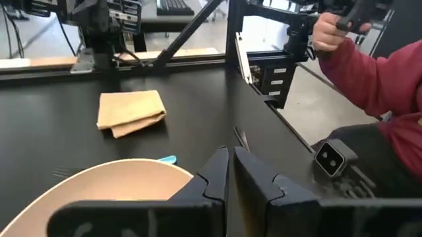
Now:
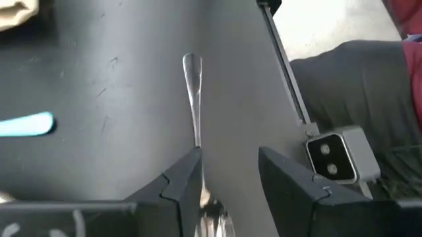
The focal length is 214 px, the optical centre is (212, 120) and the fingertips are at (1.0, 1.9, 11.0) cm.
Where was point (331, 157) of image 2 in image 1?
[330, 157]
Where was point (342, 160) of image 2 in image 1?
[335, 155]
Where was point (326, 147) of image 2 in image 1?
[325, 153]
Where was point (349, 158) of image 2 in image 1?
[339, 153]
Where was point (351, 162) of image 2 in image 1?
[341, 155]
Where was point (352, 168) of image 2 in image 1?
[342, 158]
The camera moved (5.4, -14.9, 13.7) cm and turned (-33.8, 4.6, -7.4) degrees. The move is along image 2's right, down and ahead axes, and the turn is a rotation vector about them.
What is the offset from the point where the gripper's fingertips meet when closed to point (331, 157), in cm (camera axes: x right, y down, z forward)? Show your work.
Same point in image 1: (330, 157)
Lens distortion: small
With the camera's turn undone = (330, 157) rotated by (33.8, -4.6, 7.4) degrees = (317, 41)
Disparity in y = 41 - 157 = -116 px
Pixels from centre = 41 - 120 = -79 px
Depth = (focal length * move down - pixels from centre * move ahead) / disparity = (214 * (-14.9) - (-79) * 13.7) / (-116) = (-3188.6 - (-1082.3)) / (-116) = -2106.3 / (-116) = 18.2 cm
Right of the camera ≈ 10.3 cm
Down from the camera ≈ 3.1 cm
Offset = (right, down, depth) - fingertips = (10.3, 3.1, 18.2) - (1.0, 1.9, 11.0) = (9.3, 1.2, 7.2) cm
If I closed now, would that point be between the fingertips? no
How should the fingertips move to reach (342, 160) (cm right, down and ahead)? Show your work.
Same point in image 1: (335, 155)
Lens distortion: small
With the camera's turn undone = (335, 155) rotated by (33.8, -4.6, 7.4) degrees = (322, 40)
Disparity in y = 40 - 160 = -120 px
Pixels from centre = 40 - 120 = -80 px
Depth = (focal length * move down - pixels from centre * move ahead) / disparity = (214 * (-14.9) - (-80) * 13.7) / (-120) = (-3188.6 - (-1096)) / (-120) = -2092.6 / (-120) = 17.4 cm
Right of the camera = (x - centre x) * depth / focal length = (342 - 212) * 17.4 / 214 = 10.6 cm
Down from the camera = (y - centre y) * depth / focal length = (160 - 120) * 17.4 / 214 = 3.3 cm
Offset = (right, down, depth) - fingertips = (10.6, 3.3, 17.4) - (1.0, 1.9, 11.0) = (9.6, 1.4, 6.4) cm
If I closed now, would that point be between the fingertips? no
